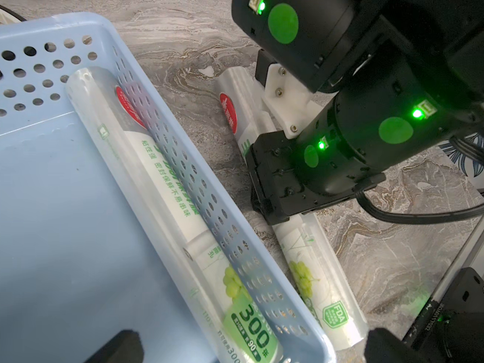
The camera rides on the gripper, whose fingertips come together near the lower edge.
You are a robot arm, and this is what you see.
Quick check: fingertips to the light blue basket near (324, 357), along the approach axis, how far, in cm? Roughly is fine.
~5 cm
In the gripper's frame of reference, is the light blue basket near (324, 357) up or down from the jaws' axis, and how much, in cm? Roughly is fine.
7 cm down
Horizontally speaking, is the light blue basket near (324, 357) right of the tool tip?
yes
